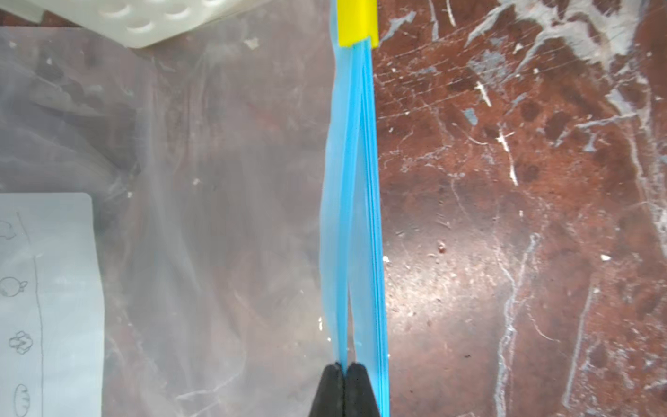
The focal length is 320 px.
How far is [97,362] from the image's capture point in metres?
0.163

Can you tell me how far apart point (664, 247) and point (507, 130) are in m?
0.109

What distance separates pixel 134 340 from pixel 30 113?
0.107 m

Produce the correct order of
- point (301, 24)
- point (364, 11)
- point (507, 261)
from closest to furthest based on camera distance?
point (364, 11), point (301, 24), point (507, 261)

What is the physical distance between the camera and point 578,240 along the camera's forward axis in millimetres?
162

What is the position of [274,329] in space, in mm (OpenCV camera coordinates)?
(-29, 57, 164)

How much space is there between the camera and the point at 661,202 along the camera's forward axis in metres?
0.161

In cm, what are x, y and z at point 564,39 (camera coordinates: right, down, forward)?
(11.2, -7.6, 14.7)

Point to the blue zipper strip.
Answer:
[352,213]

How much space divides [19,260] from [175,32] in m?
0.123

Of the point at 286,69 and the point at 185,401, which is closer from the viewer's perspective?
the point at 286,69

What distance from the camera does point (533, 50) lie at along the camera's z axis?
5.81 inches

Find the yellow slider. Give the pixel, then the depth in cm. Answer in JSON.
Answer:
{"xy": [357, 19], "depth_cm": 8.6}

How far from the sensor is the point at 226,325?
16.2 centimetres

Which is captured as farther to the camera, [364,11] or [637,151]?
[637,151]

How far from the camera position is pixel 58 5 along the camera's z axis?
0.092 metres

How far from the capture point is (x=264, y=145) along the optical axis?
150 mm

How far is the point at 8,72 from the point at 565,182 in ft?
0.865

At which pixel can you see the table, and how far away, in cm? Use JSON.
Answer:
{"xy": [582, 213], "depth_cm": 16.0}

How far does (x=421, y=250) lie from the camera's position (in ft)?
0.526
